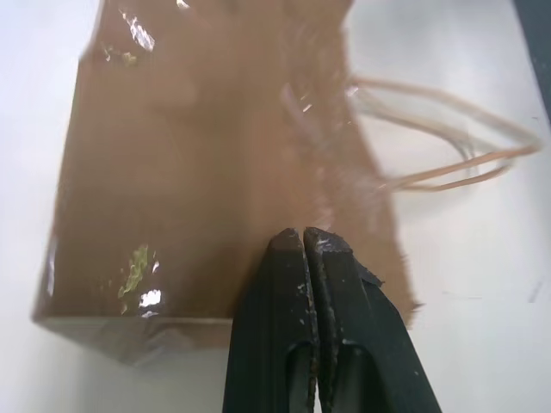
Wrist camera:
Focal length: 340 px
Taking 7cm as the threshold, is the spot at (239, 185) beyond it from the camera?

Yep.

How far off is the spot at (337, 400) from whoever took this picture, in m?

0.063m.

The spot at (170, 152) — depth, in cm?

9.6cm.

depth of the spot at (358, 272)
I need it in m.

0.071m.

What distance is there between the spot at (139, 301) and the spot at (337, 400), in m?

0.048m.

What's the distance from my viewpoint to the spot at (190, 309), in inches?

3.0in.

